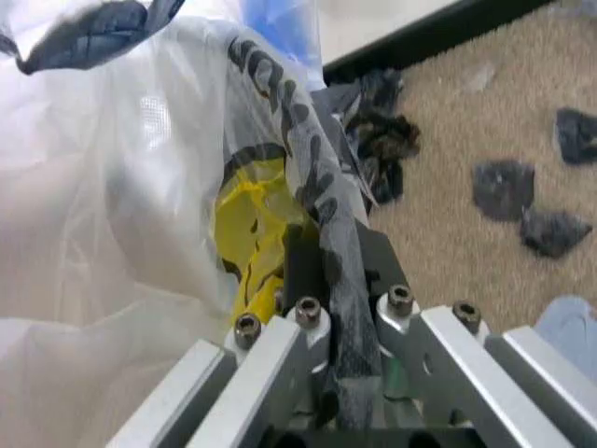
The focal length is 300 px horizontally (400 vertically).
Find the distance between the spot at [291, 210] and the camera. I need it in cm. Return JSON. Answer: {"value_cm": 13.0}
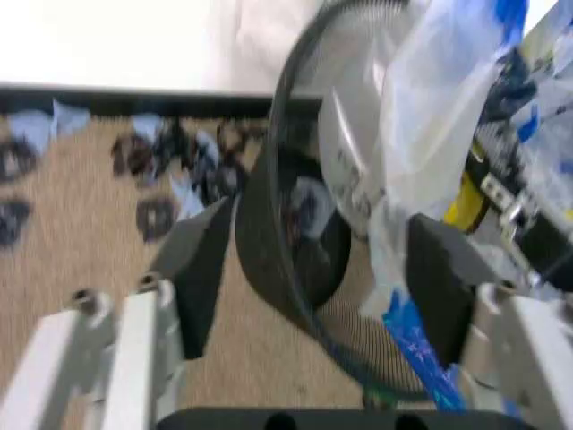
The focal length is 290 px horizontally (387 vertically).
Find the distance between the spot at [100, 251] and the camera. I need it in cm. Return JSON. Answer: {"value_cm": 44.2}
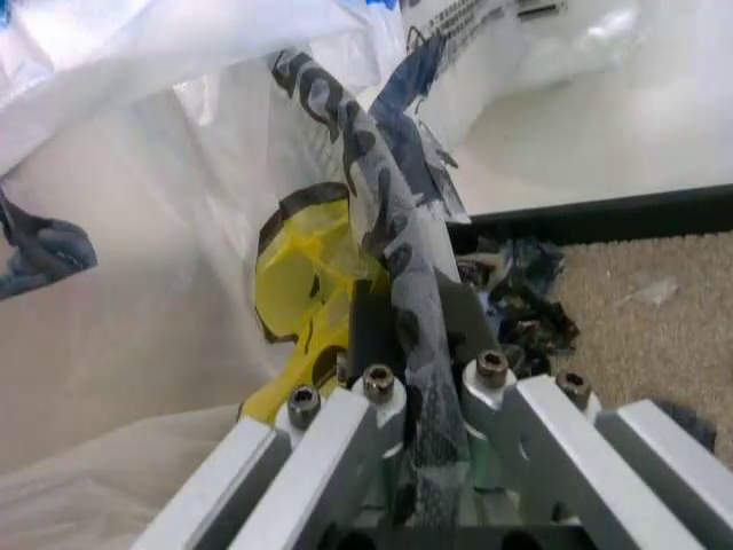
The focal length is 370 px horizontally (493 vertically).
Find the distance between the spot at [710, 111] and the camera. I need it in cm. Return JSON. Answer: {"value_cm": 35.8}
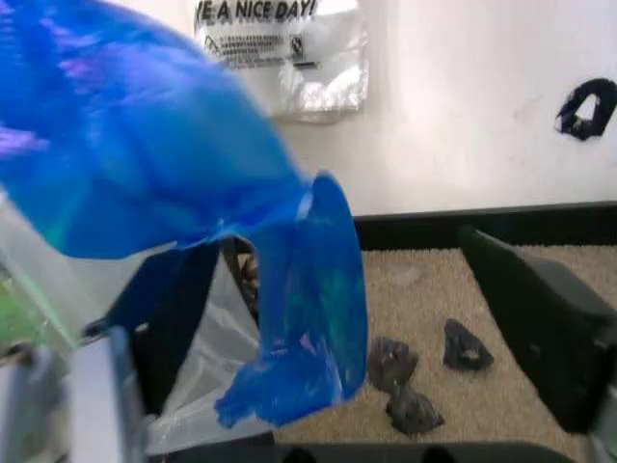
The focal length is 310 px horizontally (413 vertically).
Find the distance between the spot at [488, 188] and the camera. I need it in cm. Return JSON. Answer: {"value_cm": 46.3}
